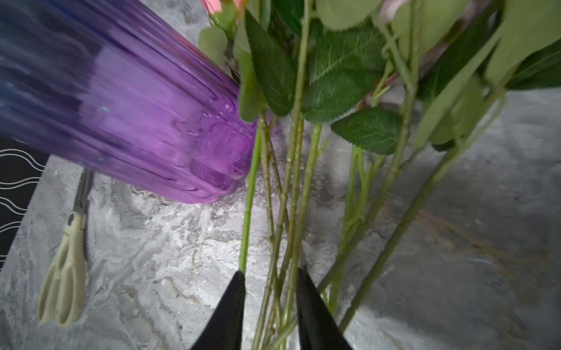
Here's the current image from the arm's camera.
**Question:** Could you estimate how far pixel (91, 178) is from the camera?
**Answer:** ~27.5 centimetres

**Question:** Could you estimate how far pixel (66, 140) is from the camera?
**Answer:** ~8.7 centimetres

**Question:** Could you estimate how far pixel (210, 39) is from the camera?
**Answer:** ~20.3 centimetres

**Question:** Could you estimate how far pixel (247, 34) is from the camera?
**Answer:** ~10.4 centimetres

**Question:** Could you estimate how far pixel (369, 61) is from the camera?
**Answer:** ~13.2 centimetres

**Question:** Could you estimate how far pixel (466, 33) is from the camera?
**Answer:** ~9.8 centimetres

